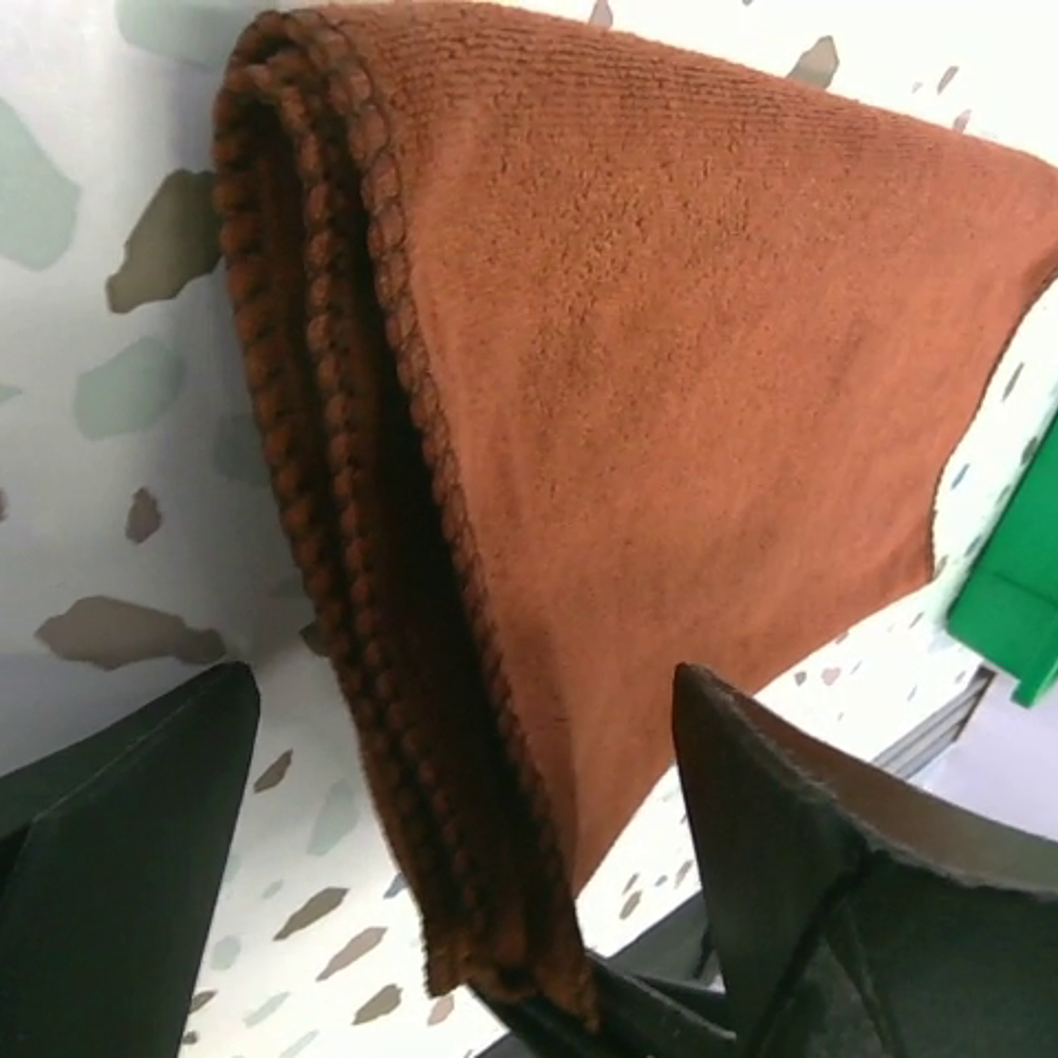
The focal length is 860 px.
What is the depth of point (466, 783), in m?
0.131
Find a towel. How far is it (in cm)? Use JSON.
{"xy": [627, 329], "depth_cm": 15.4}
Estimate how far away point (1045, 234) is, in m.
0.273
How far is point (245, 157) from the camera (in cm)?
9.8
